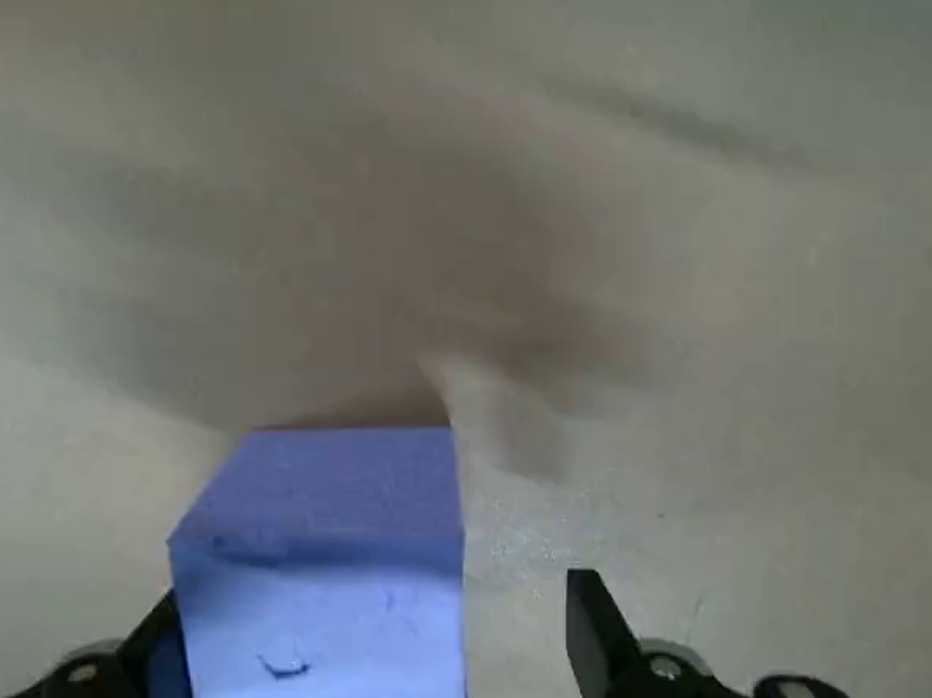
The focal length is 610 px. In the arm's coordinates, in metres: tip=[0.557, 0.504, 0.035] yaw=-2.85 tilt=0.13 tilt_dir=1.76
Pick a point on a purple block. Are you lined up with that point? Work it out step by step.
Purple block: pixel (319, 552)
Spot straight below the gripper: (397, 575)
Gap right in the picture ≈ -0.011 m
Gap up in the picture ≈ 0.029 m
Picture right, in the arm's axes = (cos(yaw), sin(yaw)) = (cos(-2.85), sin(-2.85)) = (-0.958, -0.287)
Picture up, in the arm's axes = (-sin(yaw), cos(yaw)) = (0.287, -0.958)
Move = gap right × picture right + gap up × picture up = -0.011 × (-0.958, -0.287) + 0.029 × (0.287, -0.958) = (0.019, -0.025) m
Target = tip + move = (0.557, 0.504) + (0.019, -0.025) = (0.576, 0.479) m
Distance to move = √(0.019² + (-0.025)²) = 0.031 m
Lined up (within 0.02 m)? 0.031 ≥ 0.02, so no
